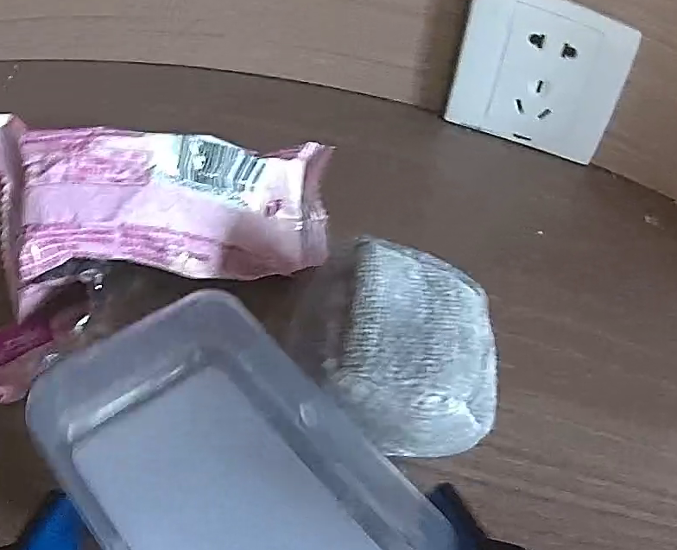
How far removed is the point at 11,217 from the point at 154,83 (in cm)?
16.8

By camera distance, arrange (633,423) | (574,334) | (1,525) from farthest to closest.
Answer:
1. (574,334)
2. (633,423)
3. (1,525)

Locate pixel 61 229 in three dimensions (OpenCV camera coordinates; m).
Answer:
(-0.071, -0.014, 0.125)

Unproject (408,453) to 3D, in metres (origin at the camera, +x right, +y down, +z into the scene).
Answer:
(0.018, 0.043, 0.123)

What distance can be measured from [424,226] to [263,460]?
12.5 cm

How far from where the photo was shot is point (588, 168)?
269 mm

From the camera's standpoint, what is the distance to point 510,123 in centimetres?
26.2

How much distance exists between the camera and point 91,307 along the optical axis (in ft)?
0.464

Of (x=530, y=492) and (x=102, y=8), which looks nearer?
(x=530, y=492)

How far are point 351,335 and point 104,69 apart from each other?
0.842ft

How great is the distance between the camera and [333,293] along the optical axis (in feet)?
0.409

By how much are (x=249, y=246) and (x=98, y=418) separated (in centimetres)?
7.2

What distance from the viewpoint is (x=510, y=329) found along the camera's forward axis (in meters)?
0.173

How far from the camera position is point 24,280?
0.404 ft

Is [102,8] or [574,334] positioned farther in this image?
[102,8]

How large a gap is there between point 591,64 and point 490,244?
0.392ft

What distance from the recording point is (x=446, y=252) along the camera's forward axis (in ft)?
0.640

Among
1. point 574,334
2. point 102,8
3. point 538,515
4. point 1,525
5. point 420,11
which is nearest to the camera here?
point 1,525

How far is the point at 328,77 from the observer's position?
27.7cm

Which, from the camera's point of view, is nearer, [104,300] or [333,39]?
[104,300]

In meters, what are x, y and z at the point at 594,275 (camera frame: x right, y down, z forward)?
(0.107, -0.003, 0.203)

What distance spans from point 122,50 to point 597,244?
277 millimetres

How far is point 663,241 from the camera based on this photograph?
0.235 meters
